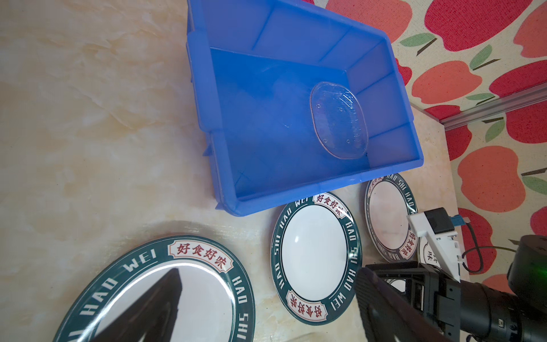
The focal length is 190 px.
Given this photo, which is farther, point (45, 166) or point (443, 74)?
point (443, 74)

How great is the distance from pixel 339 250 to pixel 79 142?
1.260 ft

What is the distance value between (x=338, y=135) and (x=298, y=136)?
9.5 centimetres

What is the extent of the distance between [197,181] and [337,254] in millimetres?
258

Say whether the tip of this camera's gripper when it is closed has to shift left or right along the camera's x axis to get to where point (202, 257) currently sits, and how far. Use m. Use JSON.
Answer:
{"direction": "left", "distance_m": 0.078}

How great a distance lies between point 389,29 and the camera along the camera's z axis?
413 millimetres

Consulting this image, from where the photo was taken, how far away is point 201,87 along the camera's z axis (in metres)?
0.171

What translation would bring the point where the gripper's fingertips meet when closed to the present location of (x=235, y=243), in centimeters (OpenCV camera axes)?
(-4.5, 4.4, 16.0)

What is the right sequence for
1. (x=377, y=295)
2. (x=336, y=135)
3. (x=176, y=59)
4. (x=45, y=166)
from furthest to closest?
1. (x=336, y=135)
2. (x=176, y=59)
3. (x=45, y=166)
4. (x=377, y=295)

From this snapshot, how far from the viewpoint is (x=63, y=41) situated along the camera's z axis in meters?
0.211

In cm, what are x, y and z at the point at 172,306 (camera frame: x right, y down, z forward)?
(-4.4, 5.9, 8.6)

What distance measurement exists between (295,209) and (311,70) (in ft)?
0.850

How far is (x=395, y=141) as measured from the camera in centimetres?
34.7

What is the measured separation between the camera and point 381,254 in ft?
1.247

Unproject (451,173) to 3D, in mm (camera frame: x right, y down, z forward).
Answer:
(573, 19, 601)

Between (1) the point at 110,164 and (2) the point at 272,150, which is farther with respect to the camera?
(2) the point at 272,150

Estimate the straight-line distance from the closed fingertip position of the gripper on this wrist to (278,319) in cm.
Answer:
22.2

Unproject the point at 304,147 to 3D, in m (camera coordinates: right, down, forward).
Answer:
(0.060, -0.033, 0.333)

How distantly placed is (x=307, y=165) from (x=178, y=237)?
0.216 meters

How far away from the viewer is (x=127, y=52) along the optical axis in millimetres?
239

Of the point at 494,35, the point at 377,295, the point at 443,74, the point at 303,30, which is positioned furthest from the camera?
the point at 443,74

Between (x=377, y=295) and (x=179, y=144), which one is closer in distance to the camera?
(x=377, y=295)

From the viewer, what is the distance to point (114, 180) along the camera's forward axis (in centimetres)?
20.8

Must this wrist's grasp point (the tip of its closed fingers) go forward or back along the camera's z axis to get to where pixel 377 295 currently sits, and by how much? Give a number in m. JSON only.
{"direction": "back", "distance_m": 0.018}

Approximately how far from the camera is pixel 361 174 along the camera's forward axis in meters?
0.250

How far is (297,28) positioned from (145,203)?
0.997 ft

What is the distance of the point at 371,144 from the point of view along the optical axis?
1.267ft
